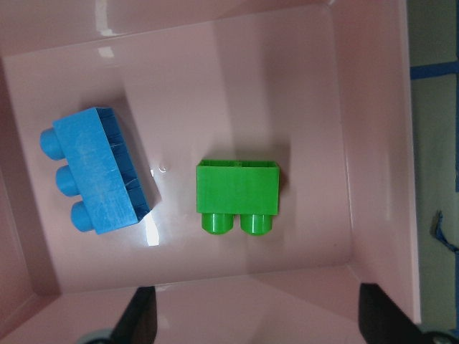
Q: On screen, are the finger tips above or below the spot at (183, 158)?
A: below
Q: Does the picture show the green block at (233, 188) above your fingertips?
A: yes
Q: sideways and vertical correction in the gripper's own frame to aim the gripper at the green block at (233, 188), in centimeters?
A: 1.0 cm left, then 3.5 cm up
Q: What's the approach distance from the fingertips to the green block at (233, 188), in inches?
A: 3.9 in
